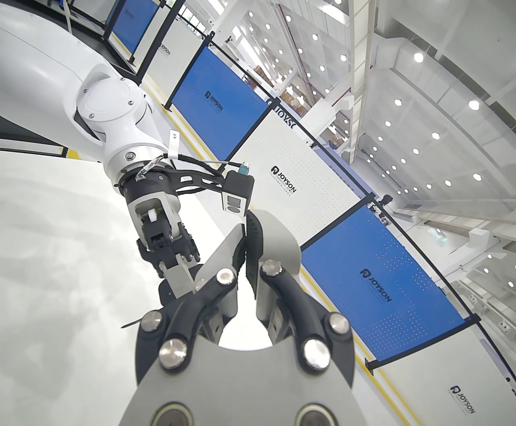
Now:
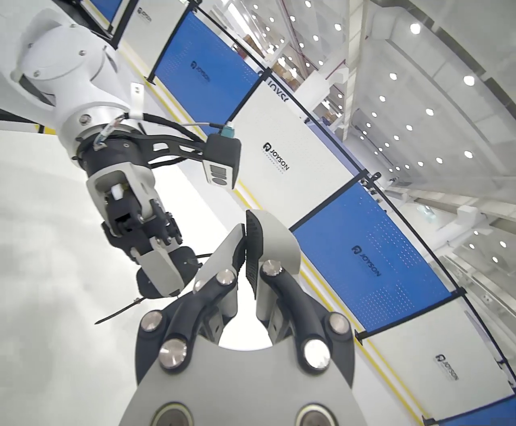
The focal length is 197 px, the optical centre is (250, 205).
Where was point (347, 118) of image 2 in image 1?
[353, 142]
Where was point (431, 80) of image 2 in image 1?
[436, 106]
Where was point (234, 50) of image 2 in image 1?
[244, 81]
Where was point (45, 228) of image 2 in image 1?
[76, 244]
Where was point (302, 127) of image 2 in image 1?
[309, 151]
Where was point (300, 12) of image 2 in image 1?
[307, 44]
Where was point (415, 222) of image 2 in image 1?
[427, 246]
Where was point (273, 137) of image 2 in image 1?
[281, 161]
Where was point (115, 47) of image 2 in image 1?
[141, 83]
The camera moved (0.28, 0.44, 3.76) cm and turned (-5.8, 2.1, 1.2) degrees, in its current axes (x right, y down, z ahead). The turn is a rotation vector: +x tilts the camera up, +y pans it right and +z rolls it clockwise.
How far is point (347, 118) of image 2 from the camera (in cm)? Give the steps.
Same point in image 1: (353, 142)
Lens distortion: small
Without the rotation = (353, 142) rotated by (5.8, -2.1, -1.2) degrees = (346, 118)
Parallax in x = 346 - 347 = -1 px, too small to triangulate
Depth by eye: about 621.1 cm
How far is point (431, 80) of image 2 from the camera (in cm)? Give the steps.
Same point in image 1: (436, 106)
Lens distortion: too large to triangulate
Depth by eye: about 378.1 cm
